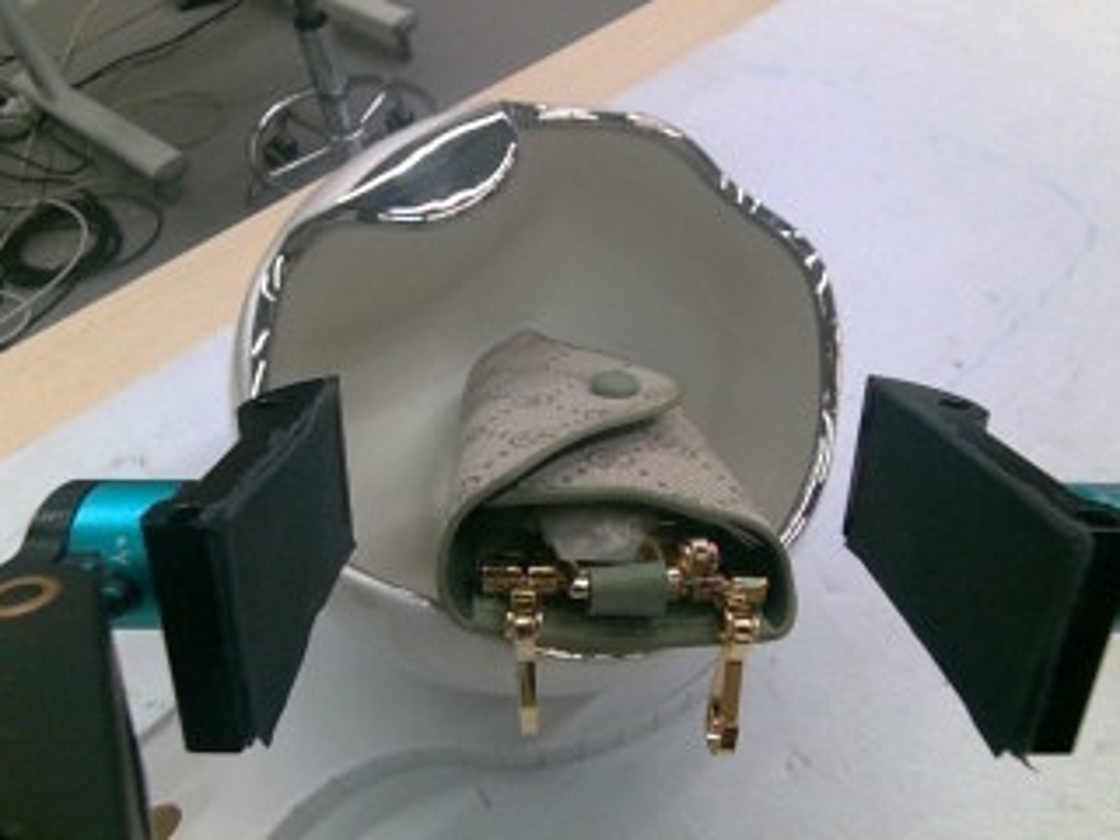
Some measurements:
the small key pouch how wide
1. 106 millimeters
2. 54 millimeters
3. 76 millimeters
4. 38 millimeters
=> 2. 54 millimeters
How far is the small key pouch from me, looking through this camera?
1. 132 millimeters
2. 282 millimeters
=> 1. 132 millimeters
